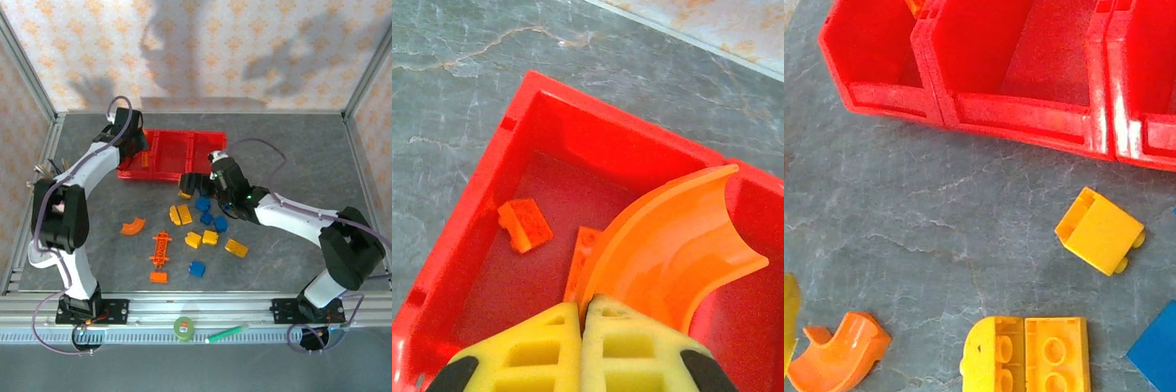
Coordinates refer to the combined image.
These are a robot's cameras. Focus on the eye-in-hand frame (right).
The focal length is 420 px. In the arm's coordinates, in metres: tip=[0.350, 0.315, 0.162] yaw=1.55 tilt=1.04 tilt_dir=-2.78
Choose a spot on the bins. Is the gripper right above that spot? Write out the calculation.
Bins: at (1115, 31)
Going straight down, the gripper lands at: (1150, 320)
Gap right in the image: about 0.016 m (as if seen from straight overhead; perspective puts the point's pixel left of the landing spot)
Gap up in the image: about 0.111 m
Image right, in the arm's axes = (cos(yaw), sin(yaw)) = (cos(1.55), sin(1.55)) = (0.021, 1.000)
Image up, in the arm's axes = (-sin(yaw), cos(yaw)) = (-1.000, 0.021)
Move = gap right * image right + gap up * image up = 0.016 * (0.021, 1.000) + 0.111 * (-1.000, 0.021) = (-0.111, 0.018) m
Target = tip + move = (0.350, 0.315) + (-0.111, 0.018) = (0.239, 0.333) m
Distance to move = sqrt((-0.111)^2 + 0.018^2) = 0.112 m
Lined up (within 0.02 m)? 0.112 >= 0.02, so no
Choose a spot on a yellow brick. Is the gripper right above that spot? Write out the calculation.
Yellow brick: at (1028, 354)
Going straight down, the gripper lands at: (1150, 320)
Gap right in the image: about -0.070 m
Gap up in the image: about -0.013 m
Image right, in the arm's axes = (cos(yaw), sin(yaw)) = (cos(1.55), sin(1.55)) = (0.021, 1.000)
Image up, in the arm's axes = (-sin(yaw), cos(yaw)) = (-1.000, 0.021)
Move = gap right * image right + gap up * image up = -0.070 * (0.021, 1.000) + (-0.013) * (-1.000, 0.021) = (0.012, -0.070) m
Target = tip + move = (0.350, 0.315) + (0.012, -0.070) = (0.362, 0.245) m
Distance to move = sqrt(0.012^2 + (-0.070)^2) = 0.071 m
Lined up (within 0.02 m)? 0.071 >= 0.02, so no
